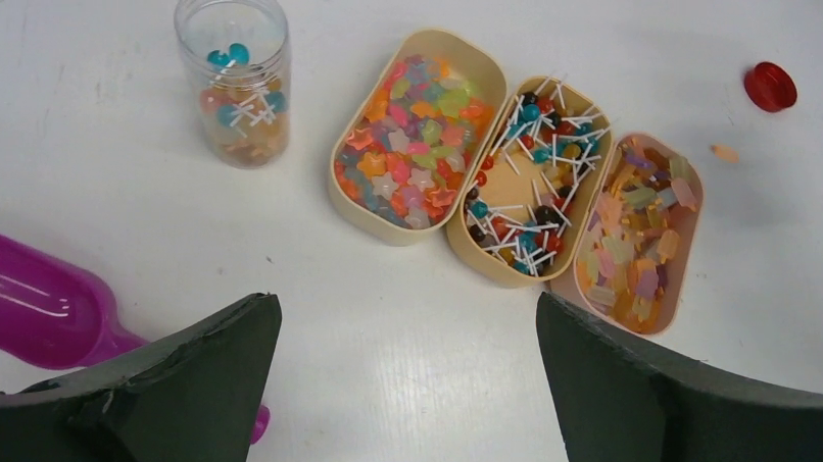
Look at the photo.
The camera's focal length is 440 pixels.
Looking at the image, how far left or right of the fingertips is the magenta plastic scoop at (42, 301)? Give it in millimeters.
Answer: Something like 214 mm to the left.
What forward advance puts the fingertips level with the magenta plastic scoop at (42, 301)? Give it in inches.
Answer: Approx. 2.3 in.
